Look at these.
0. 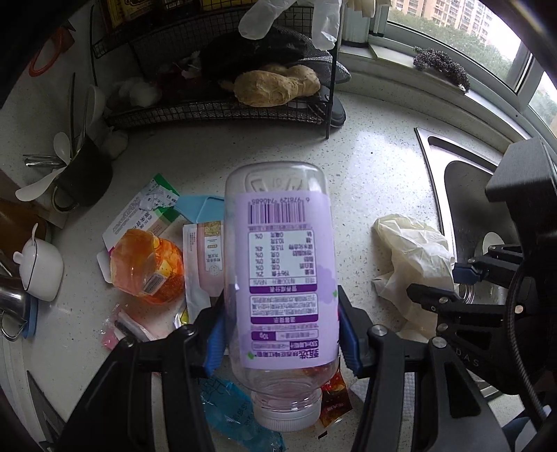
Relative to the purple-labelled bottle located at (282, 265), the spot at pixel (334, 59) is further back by 0.079m.
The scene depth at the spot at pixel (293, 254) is 0.077m.
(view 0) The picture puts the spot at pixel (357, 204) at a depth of 0.205m.
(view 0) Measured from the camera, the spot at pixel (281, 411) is 0.074m away.
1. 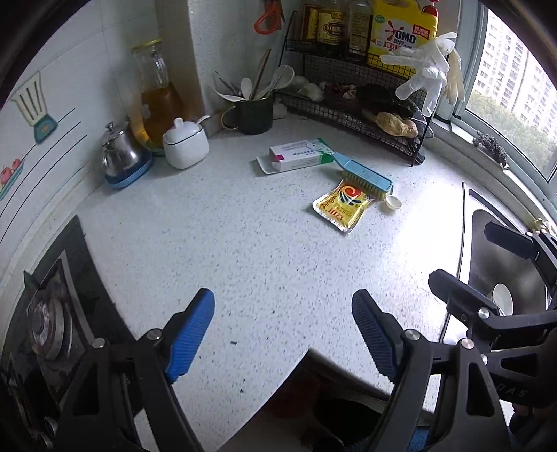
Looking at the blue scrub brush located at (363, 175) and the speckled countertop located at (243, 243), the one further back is the blue scrub brush.
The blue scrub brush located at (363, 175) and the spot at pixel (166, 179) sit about 0.349m from each other.
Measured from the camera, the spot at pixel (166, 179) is 0.346m away.
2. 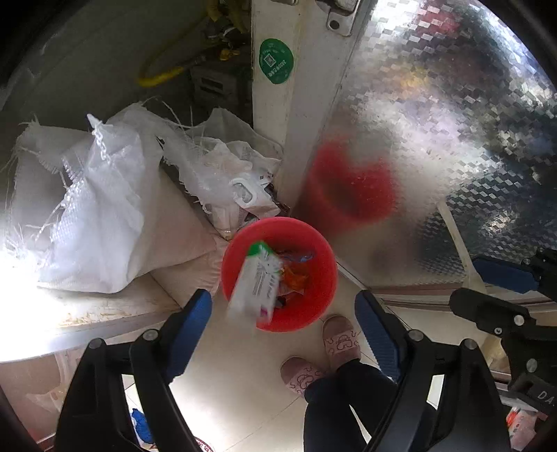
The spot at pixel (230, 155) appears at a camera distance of 0.299m.
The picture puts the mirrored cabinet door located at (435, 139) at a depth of 0.121m.
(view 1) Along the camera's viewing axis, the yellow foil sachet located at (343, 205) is 0.298m out.
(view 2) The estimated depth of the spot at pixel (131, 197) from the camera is 0.136m.
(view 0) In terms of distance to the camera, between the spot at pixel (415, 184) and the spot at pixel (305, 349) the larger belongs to the spot at pixel (415, 184).
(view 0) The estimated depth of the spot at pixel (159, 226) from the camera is 0.193m.
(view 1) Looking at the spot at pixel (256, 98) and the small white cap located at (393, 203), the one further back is the spot at pixel (256, 98).
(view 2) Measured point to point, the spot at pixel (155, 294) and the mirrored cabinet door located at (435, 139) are 0.493m apart.
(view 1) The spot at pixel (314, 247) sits 0.265m from the camera.
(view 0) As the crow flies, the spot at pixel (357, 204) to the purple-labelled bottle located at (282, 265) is 0.156m.
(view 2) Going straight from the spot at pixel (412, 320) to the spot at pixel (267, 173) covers 0.546m.
